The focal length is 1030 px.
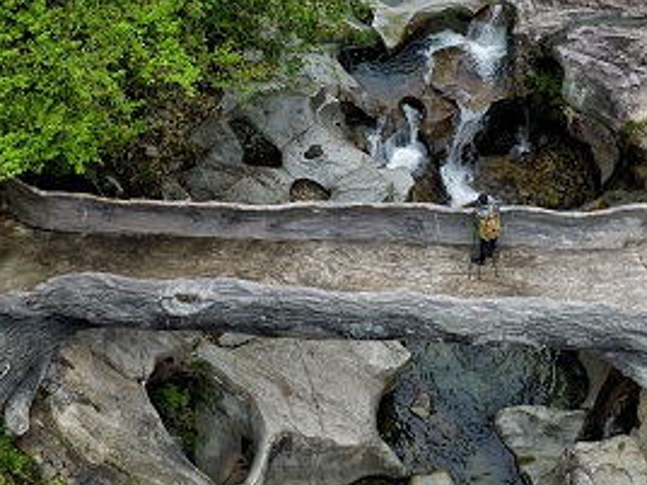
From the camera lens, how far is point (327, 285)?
17842 millimetres

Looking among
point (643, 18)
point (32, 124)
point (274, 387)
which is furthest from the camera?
point (643, 18)

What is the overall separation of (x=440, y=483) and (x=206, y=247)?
618 centimetres

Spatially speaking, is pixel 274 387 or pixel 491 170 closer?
pixel 274 387

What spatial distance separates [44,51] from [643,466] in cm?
1176

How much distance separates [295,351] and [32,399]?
189 inches

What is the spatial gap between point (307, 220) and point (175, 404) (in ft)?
13.8

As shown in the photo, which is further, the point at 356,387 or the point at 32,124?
the point at 356,387

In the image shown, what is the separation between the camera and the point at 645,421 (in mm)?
17699

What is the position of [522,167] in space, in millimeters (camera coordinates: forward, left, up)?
(24195, -4736, 1785)

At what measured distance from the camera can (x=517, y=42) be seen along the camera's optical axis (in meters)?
24.0

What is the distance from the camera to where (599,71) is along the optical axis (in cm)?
2160

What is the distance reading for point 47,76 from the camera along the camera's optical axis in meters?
15.6

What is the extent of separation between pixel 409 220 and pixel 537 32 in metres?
7.45

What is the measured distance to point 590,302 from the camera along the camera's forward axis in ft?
54.7

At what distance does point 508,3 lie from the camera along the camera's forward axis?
81.0ft

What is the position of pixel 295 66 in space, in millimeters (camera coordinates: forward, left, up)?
(19573, 522, 3386)

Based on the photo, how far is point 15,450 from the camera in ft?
57.0

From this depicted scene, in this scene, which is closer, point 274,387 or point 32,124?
point 32,124

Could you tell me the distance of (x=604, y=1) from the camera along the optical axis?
2326 cm

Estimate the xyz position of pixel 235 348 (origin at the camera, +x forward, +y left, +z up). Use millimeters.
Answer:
(19576, 1608, -1929)

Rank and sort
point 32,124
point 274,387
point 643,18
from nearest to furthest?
point 32,124 → point 274,387 → point 643,18

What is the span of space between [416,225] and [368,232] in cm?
88
